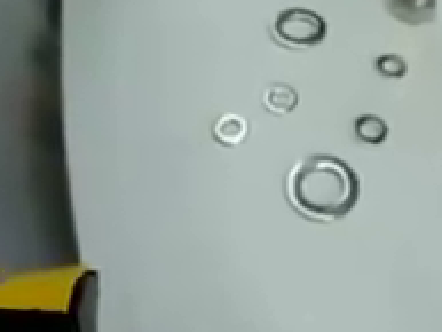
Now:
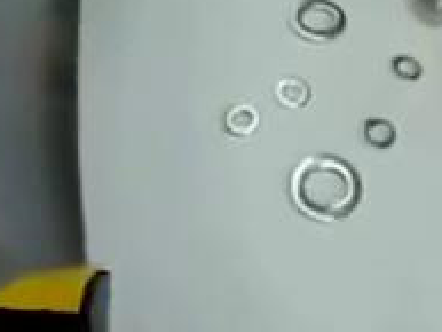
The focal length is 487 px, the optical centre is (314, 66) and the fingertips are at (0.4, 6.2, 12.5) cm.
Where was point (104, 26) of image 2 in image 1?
[86, 49]
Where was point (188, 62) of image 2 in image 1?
[173, 78]
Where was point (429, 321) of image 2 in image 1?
[440, 311]
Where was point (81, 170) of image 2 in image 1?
[71, 191]
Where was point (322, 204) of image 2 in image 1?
[319, 204]
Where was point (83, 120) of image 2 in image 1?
[70, 141]
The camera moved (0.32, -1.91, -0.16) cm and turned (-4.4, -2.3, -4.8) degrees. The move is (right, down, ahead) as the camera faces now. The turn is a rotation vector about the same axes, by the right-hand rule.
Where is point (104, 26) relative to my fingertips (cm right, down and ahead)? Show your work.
In image 1: (86, 49)
Lens distortion: noticeable, but triangulation still works here
With the camera's turn undone = (86, 49) rotated by (4.4, 2.3, 4.8) degrees = (112, -6)
Disparity in y = -6 − 26 = -32 px
Pixels from centre = -6 − 66 = -72 px
Depth = (focal length × move down − pixels from centre × move ahead) ÷ disparity = (487 × (-1.91) − (-72) × (-0.16)) ÷ (-32) = (-930.17 − 11.52) ÷ (-32) = -941.69 ÷ (-32) = 29.4 cm
Right of the camera ≈ -13.6 cm
Down from the camera ≈ -2.6 cm
From the fingertips = (right, down, depth) − fingertips = (-13.6, -2.6, 29.4) − (0.4, 6.2, 12.5) = (-14.0, -8.8, 16.9) cm
Between the fingers? no
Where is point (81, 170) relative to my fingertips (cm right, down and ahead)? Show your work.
In image 1: (71, 191)
Lens distortion: noticeable, but triangulation still works here
With the camera's turn undone = (71, 191) rotated by (4.4, 2.3, 4.8) degrees = (91, 131)
Disparity in y = 131 − 170 = -39 px
Pixels from centre = 131 − 66 = 65 px
Depth = (focal length × move down − pixels from centre × move ahead) ÷ disparity = (487 × (-1.91) − 65 × (-0.16)) ÷ (-39) = (-930.17 − (-10.4)) ÷ (-39) = -919.77 ÷ (-39) = 23.6 cm
Right of the camera ≈ -12.5 cm
Down from the camera ≈ 5.6 cm
From the fingertips = (right, down, depth) − fingertips = (-12.5, 5.6, 23.6) − (0.4, 6.2, 12.5) = (-12.9, -0.6, 11.1) cm
Between the fingers? no
